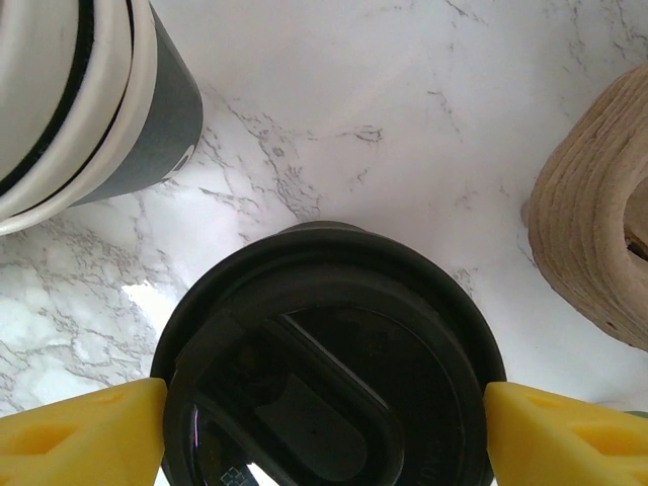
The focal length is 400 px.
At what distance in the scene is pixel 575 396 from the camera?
0.218m

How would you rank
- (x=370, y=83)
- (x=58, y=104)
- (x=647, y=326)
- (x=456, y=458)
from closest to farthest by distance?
(x=58, y=104)
(x=456, y=458)
(x=647, y=326)
(x=370, y=83)

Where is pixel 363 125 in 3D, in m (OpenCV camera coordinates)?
(0.019, -0.058, 0.191)

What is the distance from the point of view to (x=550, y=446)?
0.067 metres

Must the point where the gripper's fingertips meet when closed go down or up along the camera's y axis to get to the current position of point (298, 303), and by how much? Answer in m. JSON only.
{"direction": "up", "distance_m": 0.025}

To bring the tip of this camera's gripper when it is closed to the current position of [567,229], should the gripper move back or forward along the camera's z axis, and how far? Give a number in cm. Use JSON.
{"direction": "forward", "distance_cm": 4.3}

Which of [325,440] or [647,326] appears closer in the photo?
[325,440]

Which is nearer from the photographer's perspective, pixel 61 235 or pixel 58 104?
pixel 58 104

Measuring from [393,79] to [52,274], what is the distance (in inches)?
7.50

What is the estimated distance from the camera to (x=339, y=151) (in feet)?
0.631

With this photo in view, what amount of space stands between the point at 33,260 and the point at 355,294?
18.5 cm

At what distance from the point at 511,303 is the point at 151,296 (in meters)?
0.184

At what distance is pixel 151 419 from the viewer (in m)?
0.085

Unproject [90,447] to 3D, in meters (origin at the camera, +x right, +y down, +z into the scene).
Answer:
(-0.038, 0.033, 0.064)

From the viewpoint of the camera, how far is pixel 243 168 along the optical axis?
191 mm

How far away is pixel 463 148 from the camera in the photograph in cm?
19.5

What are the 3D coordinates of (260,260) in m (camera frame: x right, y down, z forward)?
(-0.015, 0.003, 0.093)

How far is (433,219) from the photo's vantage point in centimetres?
19.9

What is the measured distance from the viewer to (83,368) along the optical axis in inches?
7.89

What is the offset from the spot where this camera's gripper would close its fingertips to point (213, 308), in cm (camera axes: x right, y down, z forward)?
(-2.7, -2.1, 0.2)

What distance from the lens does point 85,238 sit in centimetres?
19.1

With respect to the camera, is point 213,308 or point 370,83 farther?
point 370,83

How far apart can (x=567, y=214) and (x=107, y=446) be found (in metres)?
0.147

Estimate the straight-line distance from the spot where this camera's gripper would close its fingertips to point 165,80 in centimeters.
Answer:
9.3

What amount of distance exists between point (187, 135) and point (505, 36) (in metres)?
0.155

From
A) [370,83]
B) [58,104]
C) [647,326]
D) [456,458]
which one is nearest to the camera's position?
[58,104]

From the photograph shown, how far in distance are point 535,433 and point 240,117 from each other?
16.9 cm
